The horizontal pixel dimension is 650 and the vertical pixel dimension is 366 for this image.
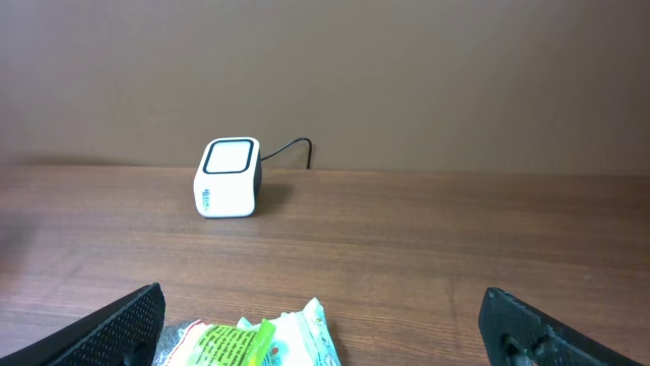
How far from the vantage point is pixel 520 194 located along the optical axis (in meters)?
0.51

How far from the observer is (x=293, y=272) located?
37.8cm

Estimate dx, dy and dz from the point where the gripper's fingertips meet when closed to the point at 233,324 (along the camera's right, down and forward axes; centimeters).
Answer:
(-8.5, 10.3, 22.1)

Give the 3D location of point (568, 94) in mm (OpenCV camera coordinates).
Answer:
(390, -139, 517)

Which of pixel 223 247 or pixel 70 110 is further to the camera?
pixel 70 110

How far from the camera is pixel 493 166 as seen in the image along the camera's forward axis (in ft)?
1.94

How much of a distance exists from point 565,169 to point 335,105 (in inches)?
16.46

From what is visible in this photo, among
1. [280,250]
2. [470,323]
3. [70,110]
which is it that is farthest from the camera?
[70,110]

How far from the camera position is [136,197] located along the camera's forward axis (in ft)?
1.87

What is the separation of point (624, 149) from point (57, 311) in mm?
825

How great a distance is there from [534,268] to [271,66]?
48.8 cm

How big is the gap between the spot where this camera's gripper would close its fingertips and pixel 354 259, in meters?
0.31

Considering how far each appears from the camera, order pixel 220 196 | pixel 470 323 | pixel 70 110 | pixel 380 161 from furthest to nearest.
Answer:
pixel 70 110
pixel 380 161
pixel 220 196
pixel 470 323

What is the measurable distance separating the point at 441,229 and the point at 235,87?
427mm

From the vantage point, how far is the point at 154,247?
17.09 inches

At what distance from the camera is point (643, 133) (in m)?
0.53

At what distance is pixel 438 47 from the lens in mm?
517

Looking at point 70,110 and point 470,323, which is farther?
point 70,110

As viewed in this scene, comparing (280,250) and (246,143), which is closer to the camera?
(280,250)

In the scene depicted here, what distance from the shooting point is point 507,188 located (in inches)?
21.04

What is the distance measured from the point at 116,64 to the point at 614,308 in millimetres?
810

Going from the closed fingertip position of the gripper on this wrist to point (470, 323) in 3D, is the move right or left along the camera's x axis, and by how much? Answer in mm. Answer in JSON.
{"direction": "right", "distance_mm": 138}

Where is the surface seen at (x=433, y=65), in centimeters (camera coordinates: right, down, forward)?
(18.0, -18.8, 53.1)

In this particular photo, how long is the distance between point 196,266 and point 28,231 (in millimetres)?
302

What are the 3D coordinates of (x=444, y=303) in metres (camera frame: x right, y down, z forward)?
(0.122, 0.121, 0.326)

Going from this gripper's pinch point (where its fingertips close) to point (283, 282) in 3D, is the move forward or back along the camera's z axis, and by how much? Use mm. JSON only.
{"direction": "forward", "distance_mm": 270}

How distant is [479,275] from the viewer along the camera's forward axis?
359mm
